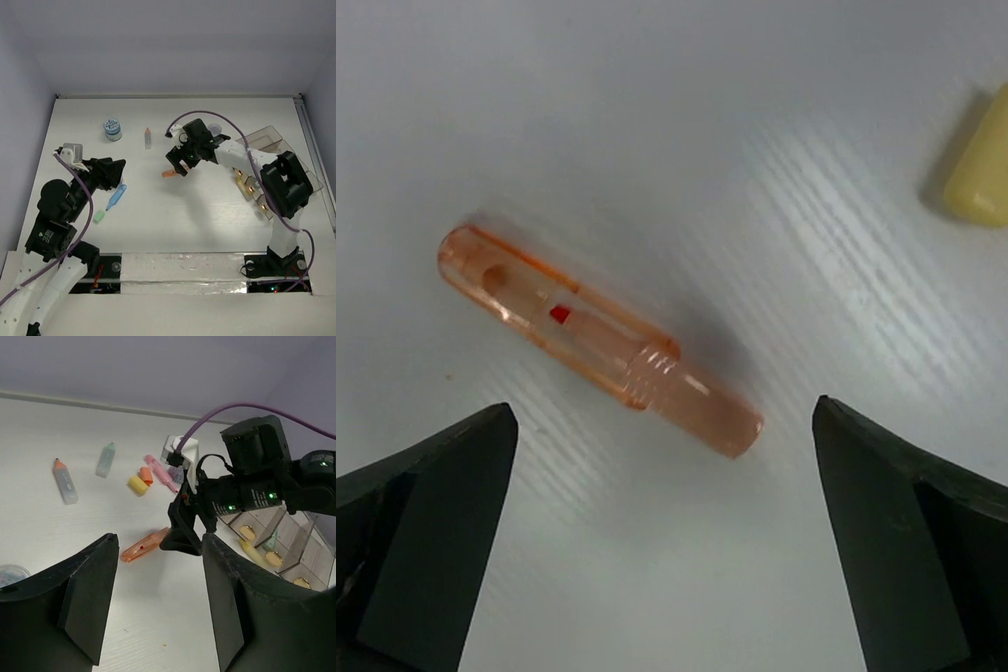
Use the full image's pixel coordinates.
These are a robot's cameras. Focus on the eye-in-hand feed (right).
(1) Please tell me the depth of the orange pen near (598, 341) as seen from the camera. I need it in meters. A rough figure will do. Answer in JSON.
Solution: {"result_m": 0.18}
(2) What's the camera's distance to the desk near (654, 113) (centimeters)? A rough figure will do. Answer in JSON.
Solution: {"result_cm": 17}
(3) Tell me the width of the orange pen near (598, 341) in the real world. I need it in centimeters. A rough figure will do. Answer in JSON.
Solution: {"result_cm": 3}
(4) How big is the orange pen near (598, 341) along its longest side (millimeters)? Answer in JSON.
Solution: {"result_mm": 119}
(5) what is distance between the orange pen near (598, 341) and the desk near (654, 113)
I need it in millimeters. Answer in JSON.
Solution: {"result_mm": 74}
